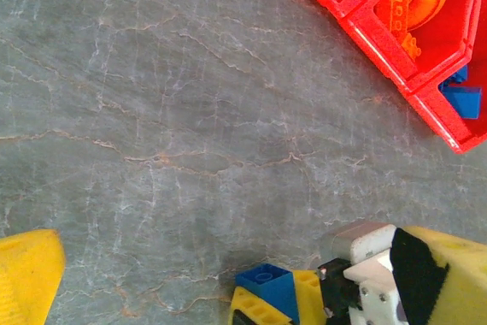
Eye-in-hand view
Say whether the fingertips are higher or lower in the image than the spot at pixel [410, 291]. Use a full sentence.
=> In the image, the fingertips appear higher than the spot at pixel [410, 291].
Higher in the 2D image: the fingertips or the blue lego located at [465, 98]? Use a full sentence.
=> The blue lego located at [465, 98] is higher in the 2D image.
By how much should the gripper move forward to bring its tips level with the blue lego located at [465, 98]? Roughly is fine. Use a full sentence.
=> In the pointing direction, the distance still to close between the jaws and the blue lego located at [465, 98] is 0.30 metres.
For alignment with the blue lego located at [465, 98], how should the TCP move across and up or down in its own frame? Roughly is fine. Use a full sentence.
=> Aligning the claw with the blue lego located at [465, 98] in the end effector's frame takes 0.29 metres to the right and 0.08 metres down.
